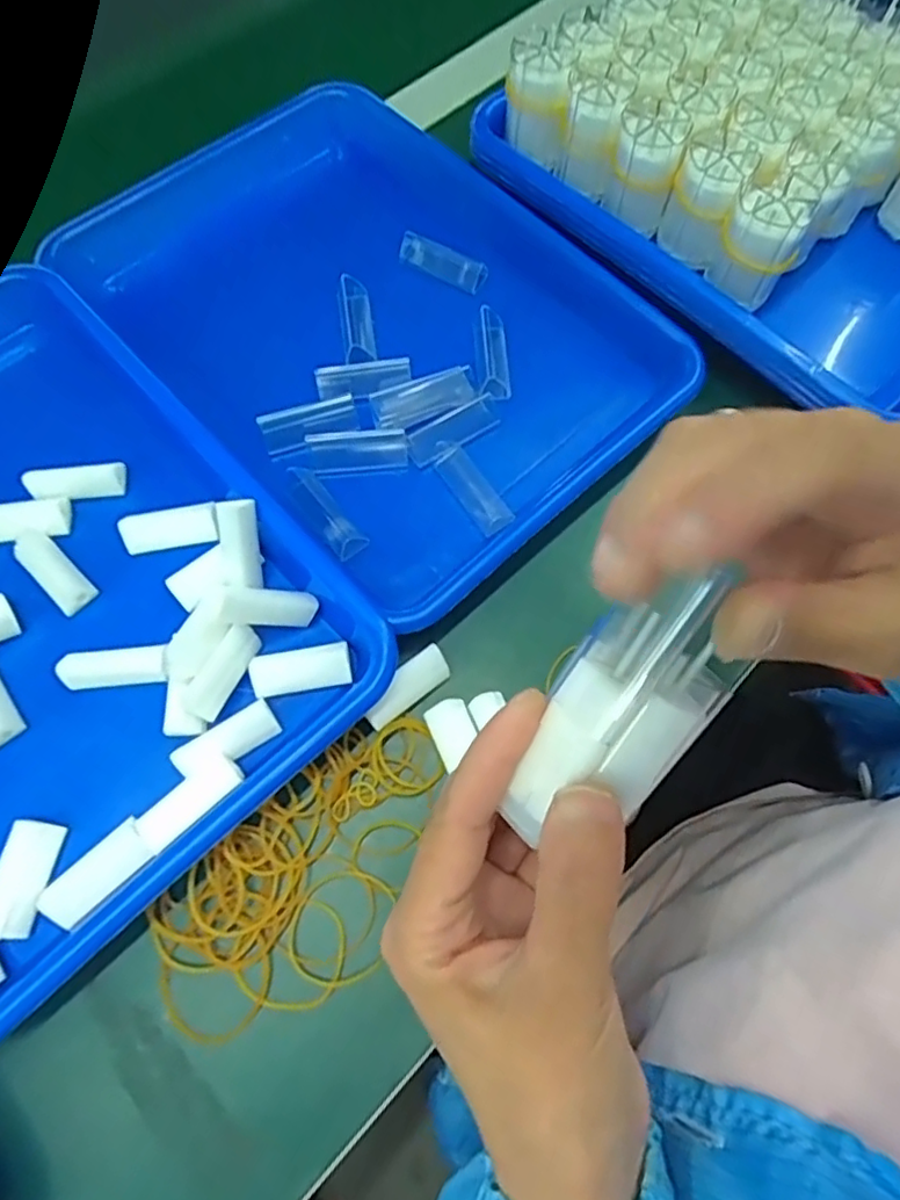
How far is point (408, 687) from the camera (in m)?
0.32
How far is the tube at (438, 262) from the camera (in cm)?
42.1
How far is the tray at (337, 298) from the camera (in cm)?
41.1
